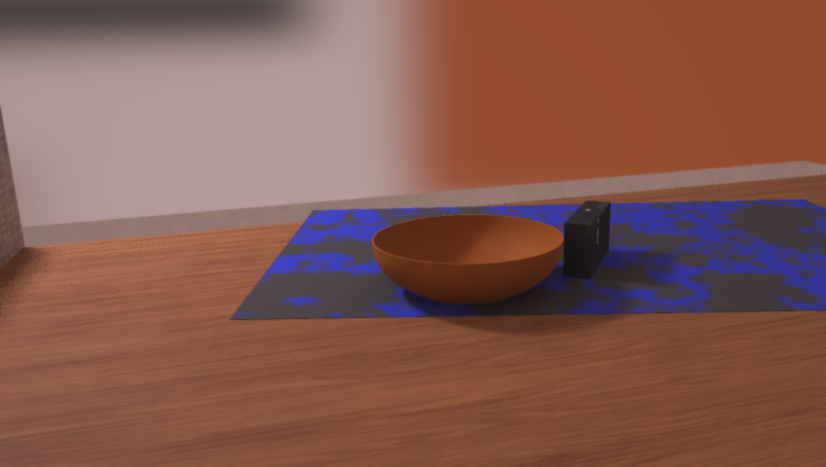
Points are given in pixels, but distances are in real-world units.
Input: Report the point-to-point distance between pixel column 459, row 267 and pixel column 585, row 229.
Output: 0.15 m
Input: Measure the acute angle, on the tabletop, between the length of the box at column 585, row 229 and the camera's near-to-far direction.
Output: 25°
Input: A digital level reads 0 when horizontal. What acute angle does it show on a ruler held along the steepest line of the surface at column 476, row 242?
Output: 51°
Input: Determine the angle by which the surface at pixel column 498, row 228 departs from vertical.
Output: 14°
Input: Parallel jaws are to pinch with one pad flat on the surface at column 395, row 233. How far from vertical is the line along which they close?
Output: 81°
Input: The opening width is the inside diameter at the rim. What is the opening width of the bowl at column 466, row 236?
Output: 0.16 m
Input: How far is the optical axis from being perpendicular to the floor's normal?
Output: 15°
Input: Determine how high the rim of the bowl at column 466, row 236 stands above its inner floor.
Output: 0.04 m
